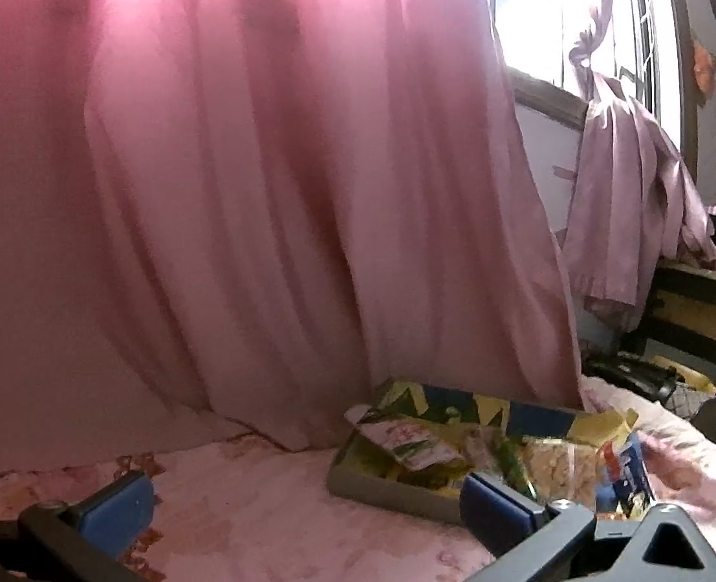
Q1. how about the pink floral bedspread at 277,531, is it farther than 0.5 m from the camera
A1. No

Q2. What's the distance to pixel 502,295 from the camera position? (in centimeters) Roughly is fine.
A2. The depth is 63 cm.

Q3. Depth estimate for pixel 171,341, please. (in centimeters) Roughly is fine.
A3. It's about 54 cm away.

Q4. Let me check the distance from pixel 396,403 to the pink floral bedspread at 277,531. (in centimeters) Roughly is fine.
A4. Looks like 31 cm.

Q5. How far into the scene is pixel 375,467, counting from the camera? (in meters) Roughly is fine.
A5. Estimated at 0.48 m.

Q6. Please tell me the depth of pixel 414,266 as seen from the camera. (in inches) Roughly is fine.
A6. It's 25 in away.

